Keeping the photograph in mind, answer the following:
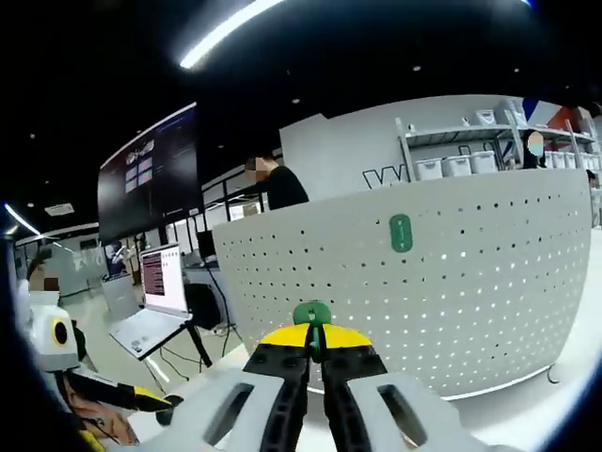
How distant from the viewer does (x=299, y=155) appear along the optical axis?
111.09 inches

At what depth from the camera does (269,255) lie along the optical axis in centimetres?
30.9

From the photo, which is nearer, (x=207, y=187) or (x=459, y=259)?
(x=459, y=259)

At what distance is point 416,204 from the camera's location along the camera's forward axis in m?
0.204

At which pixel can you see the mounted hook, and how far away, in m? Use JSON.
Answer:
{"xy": [402, 233], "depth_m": 0.216}

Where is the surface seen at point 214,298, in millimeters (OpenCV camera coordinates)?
(-1285, 873, 2281)

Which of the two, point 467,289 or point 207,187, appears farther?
point 207,187

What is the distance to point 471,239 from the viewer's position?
0.177 metres

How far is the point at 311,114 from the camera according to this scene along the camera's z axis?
2.668m

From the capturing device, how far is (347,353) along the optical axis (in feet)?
0.238

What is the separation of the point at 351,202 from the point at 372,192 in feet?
0.098

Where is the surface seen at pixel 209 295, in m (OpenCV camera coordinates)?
(-1.342, 0.826, 2.234)

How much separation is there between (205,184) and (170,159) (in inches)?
200.16

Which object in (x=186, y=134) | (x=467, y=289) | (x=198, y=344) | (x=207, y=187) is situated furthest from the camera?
(x=207, y=187)

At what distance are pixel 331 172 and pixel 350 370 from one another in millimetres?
2785

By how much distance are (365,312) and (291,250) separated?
139 millimetres

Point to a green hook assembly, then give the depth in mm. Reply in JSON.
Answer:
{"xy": [311, 314], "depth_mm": 120}

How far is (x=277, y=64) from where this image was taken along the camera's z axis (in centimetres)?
159.8

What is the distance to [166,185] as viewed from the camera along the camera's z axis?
17.63 inches

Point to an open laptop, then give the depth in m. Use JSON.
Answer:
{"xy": [156, 301], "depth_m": 0.563}
